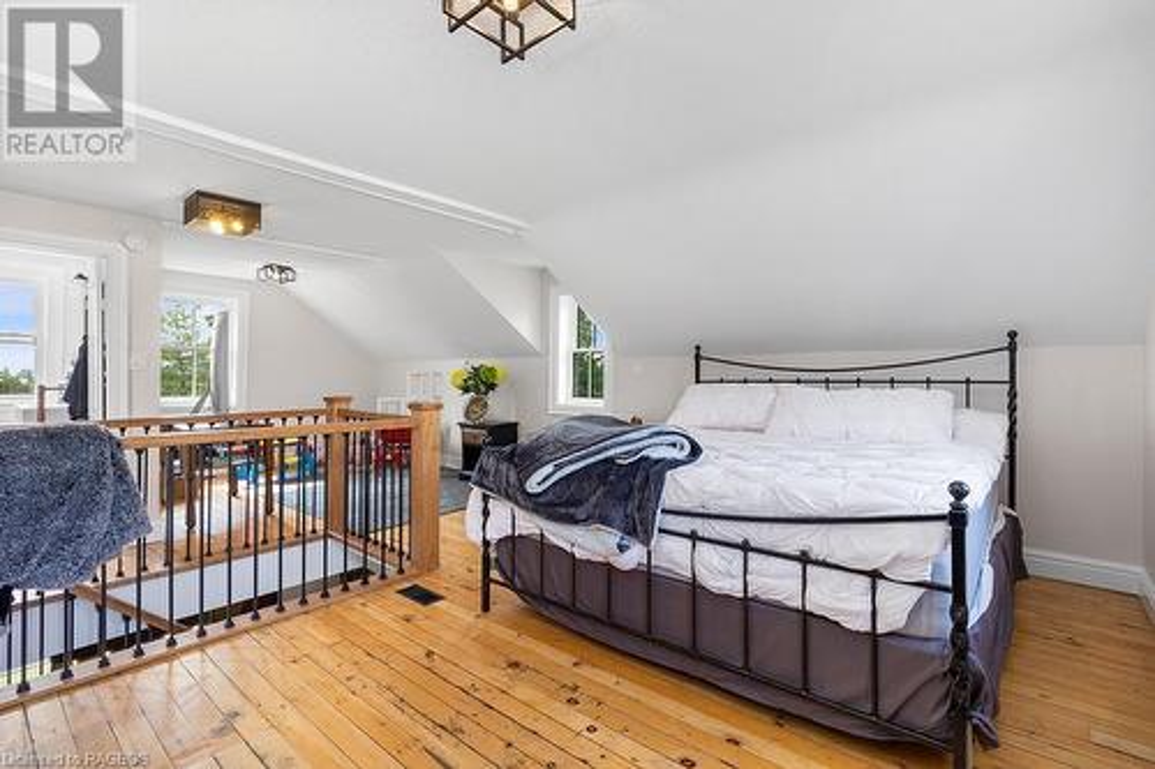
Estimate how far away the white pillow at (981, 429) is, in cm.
291.8
